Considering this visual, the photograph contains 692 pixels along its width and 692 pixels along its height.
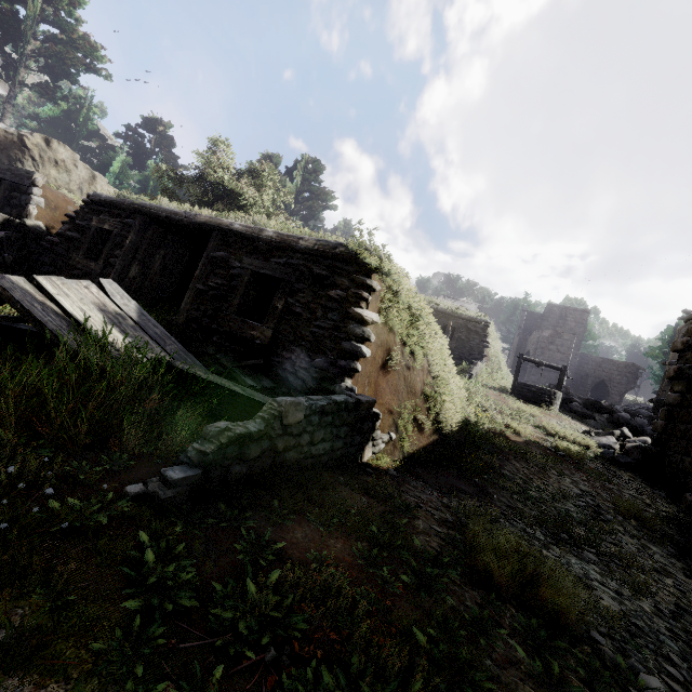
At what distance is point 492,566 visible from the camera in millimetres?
2855

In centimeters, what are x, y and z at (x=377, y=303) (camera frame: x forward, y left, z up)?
(555, -51, 69)

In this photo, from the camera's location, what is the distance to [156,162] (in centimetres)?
3519

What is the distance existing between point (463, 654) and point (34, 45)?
135ft

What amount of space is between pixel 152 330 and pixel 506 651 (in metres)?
5.02

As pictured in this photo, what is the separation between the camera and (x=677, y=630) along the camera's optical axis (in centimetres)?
349

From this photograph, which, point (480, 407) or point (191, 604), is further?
point (480, 407)

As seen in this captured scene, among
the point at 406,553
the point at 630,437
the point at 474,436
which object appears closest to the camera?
the point at 406,553

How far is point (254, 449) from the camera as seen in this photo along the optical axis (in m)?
2.99

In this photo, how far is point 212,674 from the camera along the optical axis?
146cm

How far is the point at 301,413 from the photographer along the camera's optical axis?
3311mm

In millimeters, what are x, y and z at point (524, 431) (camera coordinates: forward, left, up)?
(10211, -5281, -2537)

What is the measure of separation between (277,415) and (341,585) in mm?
1365

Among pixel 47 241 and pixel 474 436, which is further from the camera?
pixel 47 241

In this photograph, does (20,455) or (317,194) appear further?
(317,194)

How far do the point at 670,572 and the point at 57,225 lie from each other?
51.0ft

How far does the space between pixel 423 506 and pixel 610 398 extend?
41574mm

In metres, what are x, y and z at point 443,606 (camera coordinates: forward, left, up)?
(2.47, -0.70, -1.86)

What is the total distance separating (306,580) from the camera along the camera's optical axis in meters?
2.08

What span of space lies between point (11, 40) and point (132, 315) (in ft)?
118

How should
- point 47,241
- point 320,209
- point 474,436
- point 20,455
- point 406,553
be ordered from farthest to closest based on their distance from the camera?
point 320,209, point 47,241, point 474,436, point 406,553, point 20,455

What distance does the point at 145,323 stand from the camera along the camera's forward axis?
4.79m

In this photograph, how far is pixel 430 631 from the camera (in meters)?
2.07
